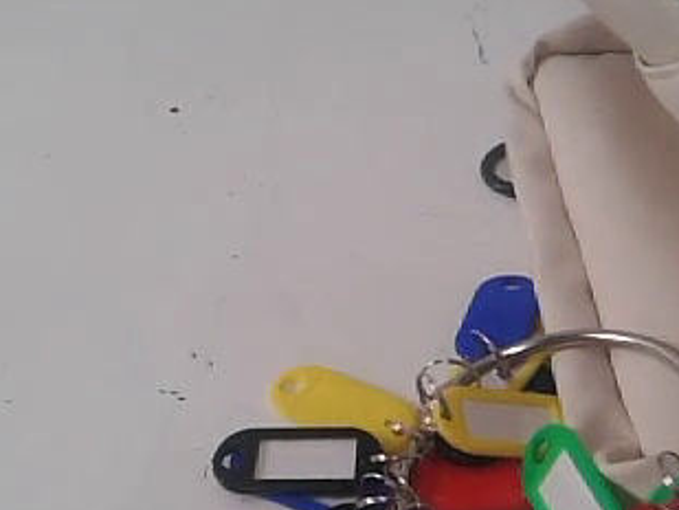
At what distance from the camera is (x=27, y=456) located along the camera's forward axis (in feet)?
1.010

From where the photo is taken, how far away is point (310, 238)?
378mm

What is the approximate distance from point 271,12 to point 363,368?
23.8 cm

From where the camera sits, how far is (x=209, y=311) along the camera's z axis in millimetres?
352

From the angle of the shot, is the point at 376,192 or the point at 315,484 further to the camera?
the point at 376,192

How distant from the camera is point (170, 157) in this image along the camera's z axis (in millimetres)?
423

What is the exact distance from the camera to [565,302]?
0.317 meters

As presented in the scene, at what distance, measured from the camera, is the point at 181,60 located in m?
0.482

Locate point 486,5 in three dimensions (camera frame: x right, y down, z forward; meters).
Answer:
(0.067, -0.113, 0.501)

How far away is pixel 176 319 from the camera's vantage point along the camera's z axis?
1.146ft

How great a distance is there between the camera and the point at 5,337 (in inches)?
13.70

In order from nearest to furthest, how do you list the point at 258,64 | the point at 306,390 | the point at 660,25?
the point at 660,25, the point at 306,390, the point at 258,64

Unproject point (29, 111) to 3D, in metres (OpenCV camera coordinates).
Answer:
(-0.130, -0.060, 0.458)

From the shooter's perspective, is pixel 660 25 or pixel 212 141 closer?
pixel 660 25

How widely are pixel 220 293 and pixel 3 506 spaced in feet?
0.330

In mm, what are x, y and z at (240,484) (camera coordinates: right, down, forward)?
(-27, 62, 289)

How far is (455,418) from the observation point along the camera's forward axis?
28.8cm

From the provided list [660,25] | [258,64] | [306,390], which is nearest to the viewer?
[660,25]

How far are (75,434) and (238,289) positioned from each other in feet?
0.248

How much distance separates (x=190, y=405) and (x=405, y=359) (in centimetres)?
6.7

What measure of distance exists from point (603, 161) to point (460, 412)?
0.304 feet

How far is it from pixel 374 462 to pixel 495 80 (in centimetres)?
21.3
